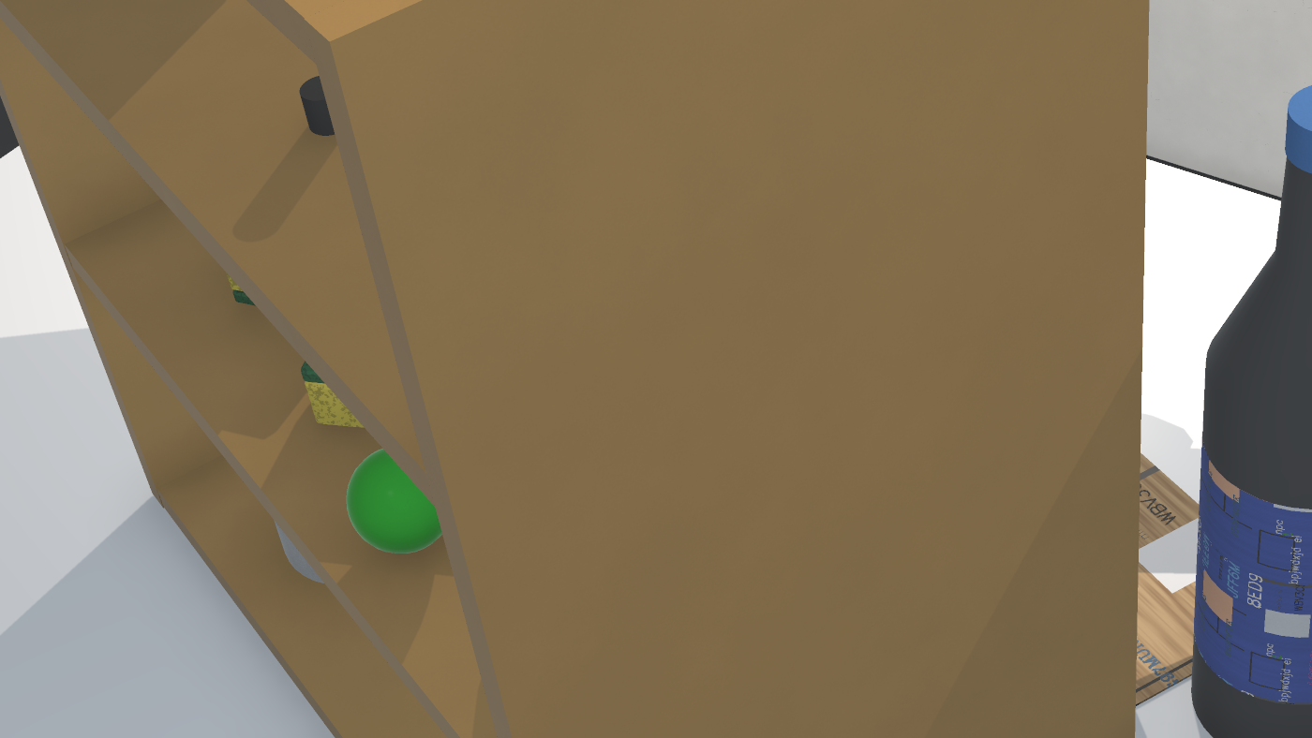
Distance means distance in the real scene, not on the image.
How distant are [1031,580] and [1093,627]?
0.182ft

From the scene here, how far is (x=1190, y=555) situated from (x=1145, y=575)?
2.3cm

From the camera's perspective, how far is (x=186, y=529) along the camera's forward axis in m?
1.098

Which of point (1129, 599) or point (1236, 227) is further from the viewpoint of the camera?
point (1236, 227)

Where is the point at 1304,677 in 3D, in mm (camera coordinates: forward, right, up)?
(890, 253, -121)

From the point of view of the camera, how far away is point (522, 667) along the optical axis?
693 mm

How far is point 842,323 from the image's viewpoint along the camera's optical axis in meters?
0.695

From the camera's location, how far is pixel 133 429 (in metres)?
1.094

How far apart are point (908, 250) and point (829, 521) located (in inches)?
3.93

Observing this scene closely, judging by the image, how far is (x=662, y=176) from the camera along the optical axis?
62.1cm

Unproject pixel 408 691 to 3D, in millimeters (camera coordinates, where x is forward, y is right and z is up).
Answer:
(1001, -109, -142)

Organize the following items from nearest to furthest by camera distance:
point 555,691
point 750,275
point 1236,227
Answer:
point 750,275 → point 555,691 → point 1236,227

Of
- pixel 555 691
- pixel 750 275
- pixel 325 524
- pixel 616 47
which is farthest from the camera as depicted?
pixel 325 524

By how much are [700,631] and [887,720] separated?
0.390 feet

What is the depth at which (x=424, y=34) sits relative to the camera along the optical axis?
55.3cm

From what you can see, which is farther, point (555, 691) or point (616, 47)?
point (555, 691)

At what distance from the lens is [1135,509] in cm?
84.1

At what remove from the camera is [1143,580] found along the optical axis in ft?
3.325

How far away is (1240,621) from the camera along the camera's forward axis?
2.903 ft

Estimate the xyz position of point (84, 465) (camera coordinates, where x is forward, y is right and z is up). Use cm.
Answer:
(116.3, -29.1, -4.9)

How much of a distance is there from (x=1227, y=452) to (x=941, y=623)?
12.7 cm

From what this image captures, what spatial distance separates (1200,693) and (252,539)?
0.444 meters
